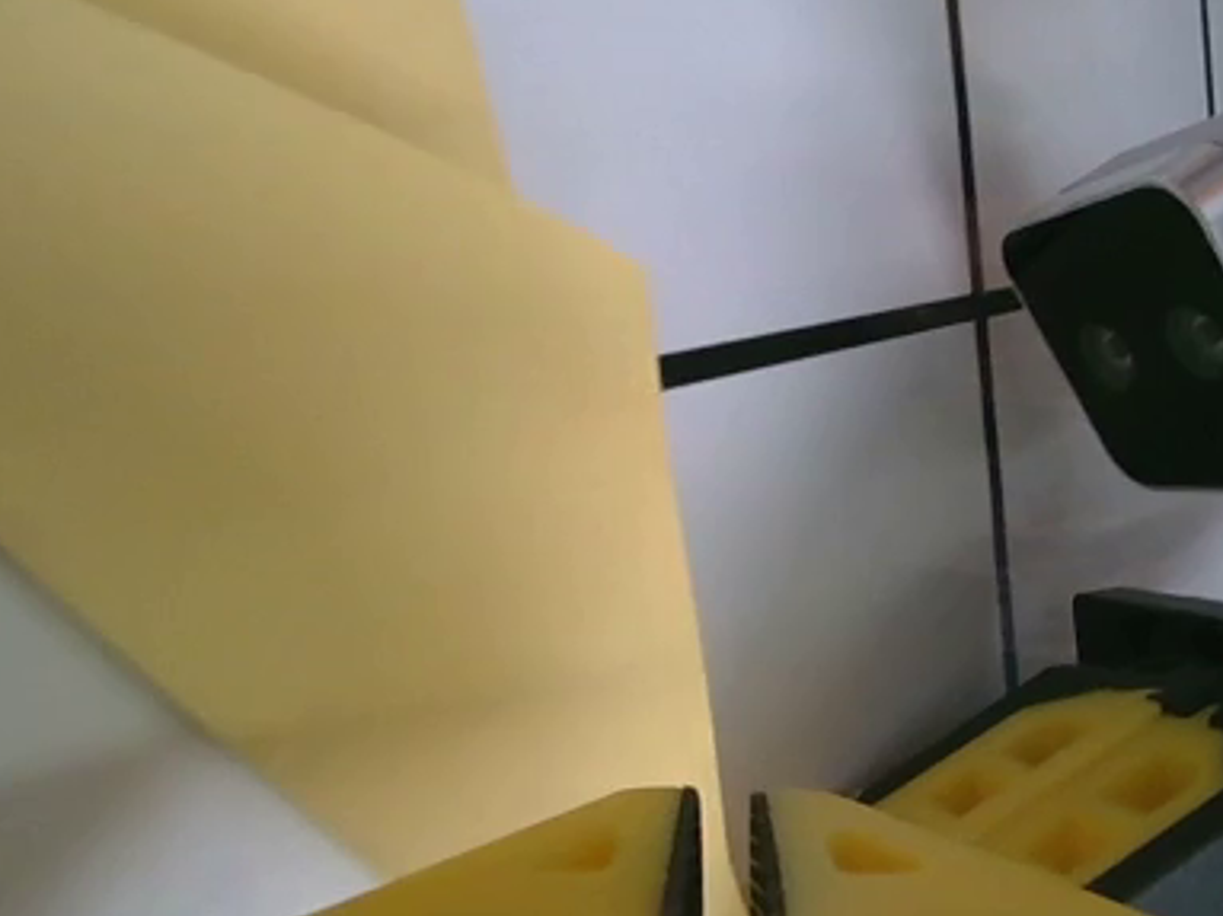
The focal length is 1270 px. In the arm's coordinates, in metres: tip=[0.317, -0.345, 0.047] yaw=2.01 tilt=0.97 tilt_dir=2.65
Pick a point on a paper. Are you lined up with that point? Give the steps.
Paper: at (177, 320)
Spot straight below the gripper: (429, 767)
Offset right in the picture: about -0.025 m
Offset up in the picture: about 0.041 m
Picture right, in the arm's axes = (cos(yaw), sin(yaw)) = (cos(2.01), sin(2.01)) = (-0.425, 0.905)
Picture up, in the arm's axes = (-sin(yaw), cos(yaw)) = (-0.905, -0.425)
Move = offset right * picture right + offset up * picture up = -0.025 * (-0.425, 0.905) + 0.041 * (-0.905, -0.425) = (-0.026, -0.040) m
Goal = tip + move = (0.317, -0.345) + (-0.026, -0.040) = (0.291, -0.385) m
Distance to move = sqrt((-0.026)^2 + (-0.040)^2) = 0.048 m
Lined up (within 0.02 m)? 0.048 >= 0.02, so no
